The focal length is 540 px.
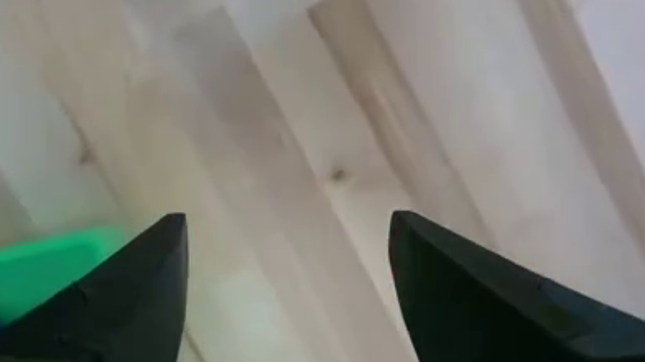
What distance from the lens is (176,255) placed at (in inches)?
3.44

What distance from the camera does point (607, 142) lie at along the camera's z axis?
0.840 feet

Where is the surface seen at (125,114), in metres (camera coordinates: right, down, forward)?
(-0.092, -0.031, 0.239)

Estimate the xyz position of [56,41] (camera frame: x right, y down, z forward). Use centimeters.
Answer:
(-12.2, -6.4, 23.0)

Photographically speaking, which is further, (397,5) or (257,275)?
(257,275)

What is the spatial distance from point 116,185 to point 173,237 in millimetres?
172

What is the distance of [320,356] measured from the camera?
269mm

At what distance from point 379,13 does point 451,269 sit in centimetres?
17.5

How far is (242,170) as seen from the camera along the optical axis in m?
0.248

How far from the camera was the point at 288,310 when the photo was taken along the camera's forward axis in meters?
0.264

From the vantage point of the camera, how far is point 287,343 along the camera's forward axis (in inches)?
10.51

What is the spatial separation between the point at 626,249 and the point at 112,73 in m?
0.249

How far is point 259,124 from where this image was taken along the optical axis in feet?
0.801

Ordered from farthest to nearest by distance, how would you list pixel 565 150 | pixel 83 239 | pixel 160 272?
pixel 565 150
pixel 83 239
pixel 160 272

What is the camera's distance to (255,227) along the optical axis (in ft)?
0.834

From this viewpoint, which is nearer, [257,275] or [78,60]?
[78,60]

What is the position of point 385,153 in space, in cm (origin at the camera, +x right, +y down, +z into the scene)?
(2.8, -1.3, 25.1)

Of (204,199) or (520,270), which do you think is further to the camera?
(204,199)

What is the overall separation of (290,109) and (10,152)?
0.135m

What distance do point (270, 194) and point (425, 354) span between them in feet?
0.536

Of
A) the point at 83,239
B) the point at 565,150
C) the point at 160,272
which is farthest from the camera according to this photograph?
the point at 565,150

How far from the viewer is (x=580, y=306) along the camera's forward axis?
0.073 meters
